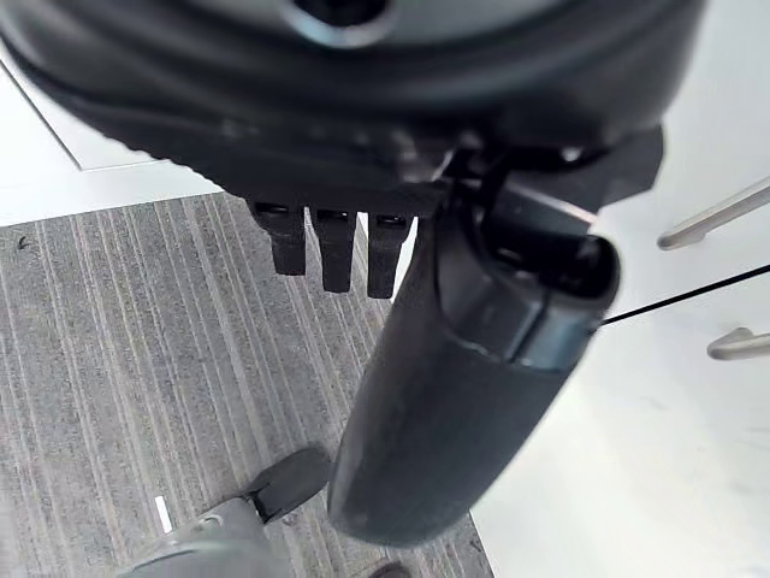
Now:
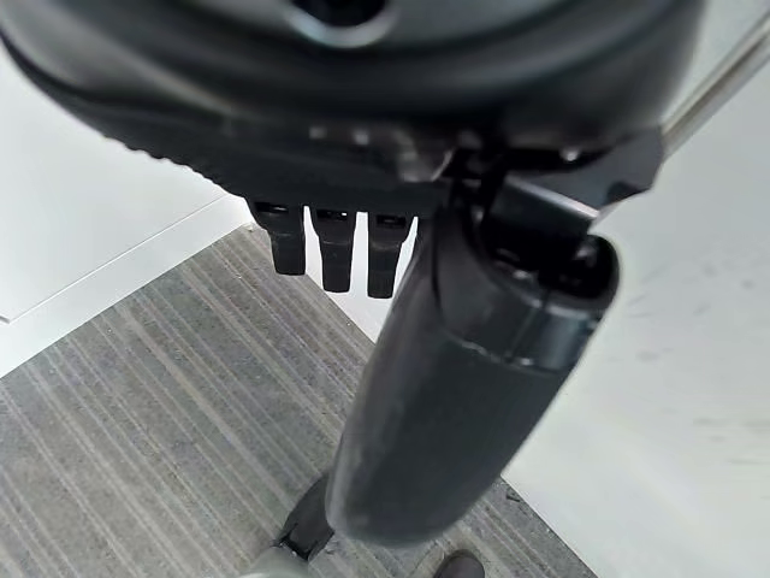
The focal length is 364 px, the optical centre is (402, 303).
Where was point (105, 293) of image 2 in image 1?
[176, 183]
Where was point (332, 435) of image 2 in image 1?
[332, 411]
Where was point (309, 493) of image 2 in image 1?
[291, 457]
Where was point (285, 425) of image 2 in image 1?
[292, 382]
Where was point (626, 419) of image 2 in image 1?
[670, 537]
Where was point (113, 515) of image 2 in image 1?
[97, 398]
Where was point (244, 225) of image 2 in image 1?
hidden
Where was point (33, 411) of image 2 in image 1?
[62, 265]
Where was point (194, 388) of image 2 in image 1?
[222, 309]
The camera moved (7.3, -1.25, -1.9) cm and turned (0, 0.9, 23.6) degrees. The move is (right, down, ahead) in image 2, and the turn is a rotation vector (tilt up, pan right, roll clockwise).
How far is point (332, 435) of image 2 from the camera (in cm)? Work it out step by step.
Same point in image 1: (332, 411)
Lens distortion: small
Corrected for the turn = (332, 411) rotated by (0, -0.9, -23.6) degrees = (375, 431)
Parallax in x = 375 - 332 = 43 px
Pixels from centre = 375 - 402 = -27 px
Depth = (focal length * move right - pixels from centre * move ahead) / parallax = (364 * 7.3 - (-27) * (-1.9)) / 43 = (2657.2 - 51.3) / 43 = 2605.9 / 43 = 60.6 cm
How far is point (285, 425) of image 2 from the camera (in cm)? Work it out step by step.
Same point in image 1: (292, 382)
Lens distortion: small
Corrected for the turn = (292, 382) rotated by (0, -0.9, -23.6) degrees = (327, 421)
Parallax in x = 327 - 285 = 42 px
Pixels from centre = 327 - 402 = -75 px
Depth = (focal length * move right - pixels from centre * move ahead) / parallax = (364 * 7.3 - (-75) * (-1.9)) / 42 = (2657.2 - 142.5) / 42 = 2514.7 / 42 = 59.9 cm
